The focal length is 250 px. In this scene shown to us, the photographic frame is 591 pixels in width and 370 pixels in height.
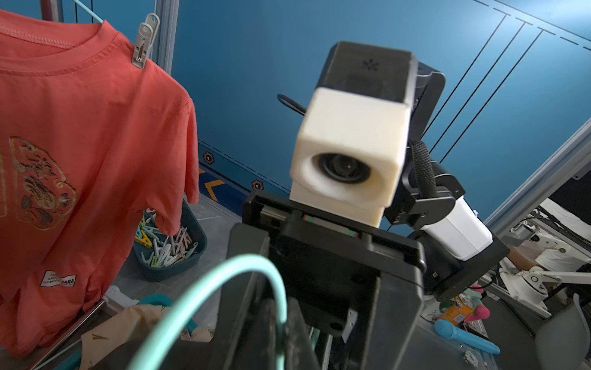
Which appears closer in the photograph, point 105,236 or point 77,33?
point 77,33

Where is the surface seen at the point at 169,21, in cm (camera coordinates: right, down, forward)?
(-35.6, -42.9, 66.0)

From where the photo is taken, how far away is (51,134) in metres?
0.273

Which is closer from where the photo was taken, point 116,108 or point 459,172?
point 116,108

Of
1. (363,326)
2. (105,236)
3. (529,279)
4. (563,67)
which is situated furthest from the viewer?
(529,279)

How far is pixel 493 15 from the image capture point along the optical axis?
503 millimetres

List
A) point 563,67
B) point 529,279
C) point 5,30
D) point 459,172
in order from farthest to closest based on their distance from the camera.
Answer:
point 529,279 > point 459,172 > point 563,67 > point 5,30

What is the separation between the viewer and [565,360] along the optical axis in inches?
37.97

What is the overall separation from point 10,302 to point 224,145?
0.568 metres

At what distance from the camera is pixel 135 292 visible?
1.825 feet

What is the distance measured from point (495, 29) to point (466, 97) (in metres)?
0.127

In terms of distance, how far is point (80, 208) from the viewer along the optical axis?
34.4cm

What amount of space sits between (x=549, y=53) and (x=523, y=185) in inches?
10.68

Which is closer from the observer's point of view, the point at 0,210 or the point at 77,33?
the point at 77,33

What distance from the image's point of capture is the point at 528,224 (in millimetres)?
868

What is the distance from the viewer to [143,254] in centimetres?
62.1

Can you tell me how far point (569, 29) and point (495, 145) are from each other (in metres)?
0.228

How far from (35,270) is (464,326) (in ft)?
3.831

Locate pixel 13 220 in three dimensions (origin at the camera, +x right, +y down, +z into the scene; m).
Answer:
(-0.391, 0.046, 0.326)

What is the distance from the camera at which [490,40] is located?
0.521m

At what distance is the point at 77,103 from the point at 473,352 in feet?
3.777

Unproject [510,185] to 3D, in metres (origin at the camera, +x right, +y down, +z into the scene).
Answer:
(0.514, -0.001, 0.634)

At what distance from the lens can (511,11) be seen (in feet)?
1.621
